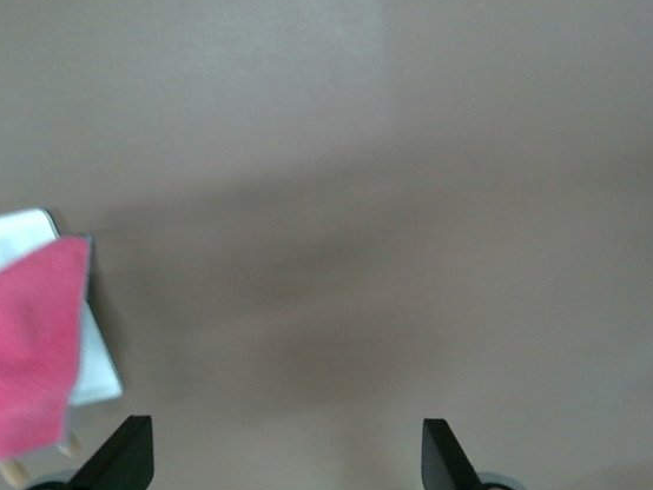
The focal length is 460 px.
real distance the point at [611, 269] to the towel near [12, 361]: 26.7 inches
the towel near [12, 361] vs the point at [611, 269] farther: the point at [611, 269]
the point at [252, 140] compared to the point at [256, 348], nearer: the point at [252, 140]
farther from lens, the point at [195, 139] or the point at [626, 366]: the point at [626, 366]
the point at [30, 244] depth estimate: 19.2 inches
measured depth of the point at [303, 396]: 23.3 inches
